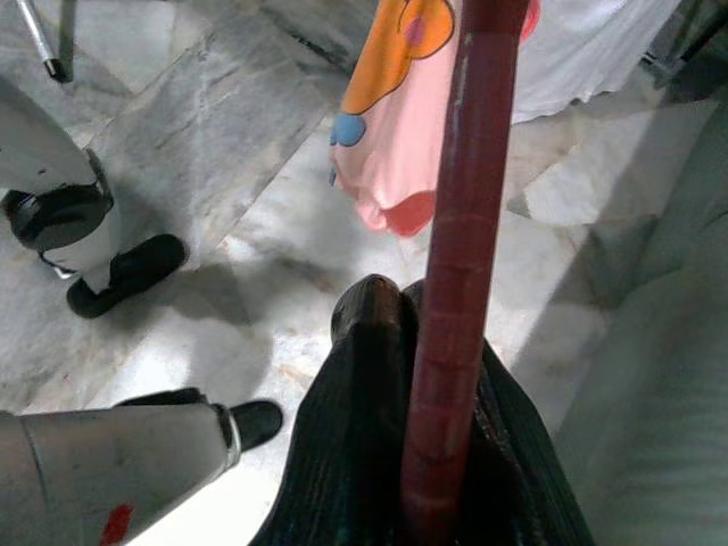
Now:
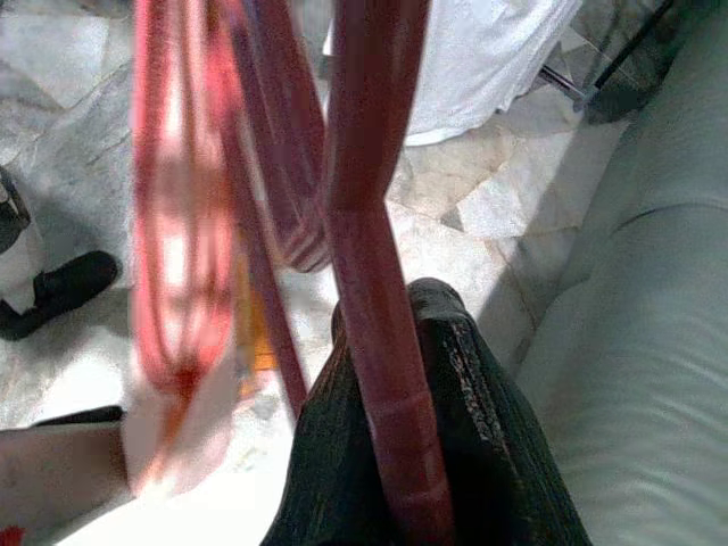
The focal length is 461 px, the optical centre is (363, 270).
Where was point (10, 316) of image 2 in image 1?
[88, 296]
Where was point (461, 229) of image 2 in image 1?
[528, 215]
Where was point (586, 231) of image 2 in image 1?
[671, 220]
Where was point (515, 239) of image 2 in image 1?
[587, 227]
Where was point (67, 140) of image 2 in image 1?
[137, 124]
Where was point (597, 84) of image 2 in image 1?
[684, 58]
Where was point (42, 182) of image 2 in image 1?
[114, 166]
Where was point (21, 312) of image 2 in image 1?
[97, 292]
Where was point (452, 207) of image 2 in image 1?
[518, 192]
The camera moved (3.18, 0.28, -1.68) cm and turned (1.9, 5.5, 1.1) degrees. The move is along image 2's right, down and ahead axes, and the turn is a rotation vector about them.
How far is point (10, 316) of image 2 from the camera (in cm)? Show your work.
Match in image 1: (88, 296)
Lens distortion: small
Corrected for the turn = (88, 296) rotated by (-1.9, -5.5, -1.1) degrees = (24, 320)
Parallax in x = 24 - 10 = 14 px
Pixels from centre = 24 - 363 = -339 px
Depth = (focal length * move right - pixels from centre * move ahead) / parallax = (461 * 3.18 - (-339) * (-1.68)) / 14 = (1465.98 - 569.52) / 14 = 896.46 / 14 = 64.0 cm
